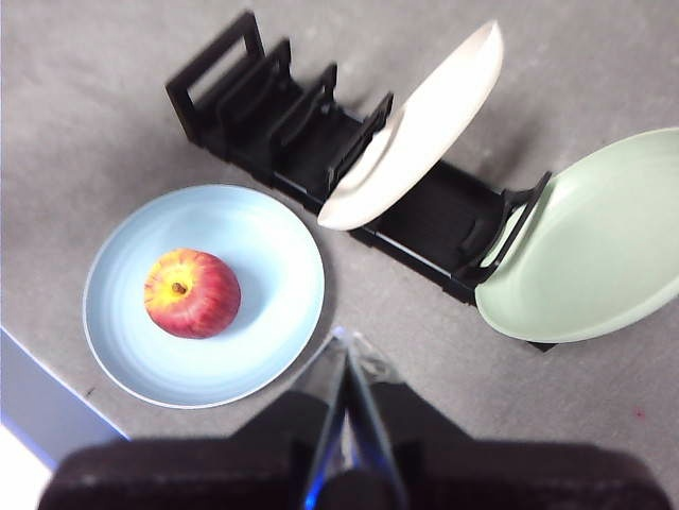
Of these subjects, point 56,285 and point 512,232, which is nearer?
point 512,232

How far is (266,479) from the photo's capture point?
0.053 meters

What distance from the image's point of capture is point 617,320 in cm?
27.9

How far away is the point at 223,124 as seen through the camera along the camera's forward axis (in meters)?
0.442

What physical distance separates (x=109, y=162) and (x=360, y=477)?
0.490 metres

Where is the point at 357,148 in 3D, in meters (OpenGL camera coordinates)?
(0.007, 0.076, -0.346)

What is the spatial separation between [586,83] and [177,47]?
18.31 inches

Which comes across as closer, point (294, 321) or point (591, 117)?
point (294, 321)

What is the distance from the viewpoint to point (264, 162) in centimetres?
46.1

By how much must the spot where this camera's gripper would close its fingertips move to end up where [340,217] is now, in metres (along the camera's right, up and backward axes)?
(-0.006, 0.052, -0.210)

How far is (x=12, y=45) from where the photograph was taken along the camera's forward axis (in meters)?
0.547

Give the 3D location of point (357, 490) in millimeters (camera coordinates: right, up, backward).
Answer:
(1, -37, -75)

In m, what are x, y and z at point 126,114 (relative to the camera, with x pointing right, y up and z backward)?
(-0.234, 0.147, -0.508)

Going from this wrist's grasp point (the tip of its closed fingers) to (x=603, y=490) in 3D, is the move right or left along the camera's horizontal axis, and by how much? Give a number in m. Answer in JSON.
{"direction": "right", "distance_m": 0.029}

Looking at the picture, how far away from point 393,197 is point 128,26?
1.446 ft

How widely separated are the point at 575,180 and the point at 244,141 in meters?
0.311

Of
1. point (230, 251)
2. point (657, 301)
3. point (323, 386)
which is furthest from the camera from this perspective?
point (230, 251)

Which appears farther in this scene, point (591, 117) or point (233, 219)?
point (591, 117)

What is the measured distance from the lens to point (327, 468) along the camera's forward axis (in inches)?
3.63

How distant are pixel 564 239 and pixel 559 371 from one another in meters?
0.112

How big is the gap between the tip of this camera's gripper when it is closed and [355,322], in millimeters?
289

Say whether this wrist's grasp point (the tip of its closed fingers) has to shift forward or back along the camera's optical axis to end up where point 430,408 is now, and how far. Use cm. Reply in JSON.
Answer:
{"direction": "back", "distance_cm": 4.3}

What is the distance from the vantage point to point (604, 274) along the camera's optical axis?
13.41 inches

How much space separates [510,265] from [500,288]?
3.0 cm

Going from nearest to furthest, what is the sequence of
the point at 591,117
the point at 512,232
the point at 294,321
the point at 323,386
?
the point at 323,386 < the point at 512,232 < the point at 294,321 < the point at 591,117

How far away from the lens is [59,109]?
20.03 inches

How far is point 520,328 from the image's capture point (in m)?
0.341
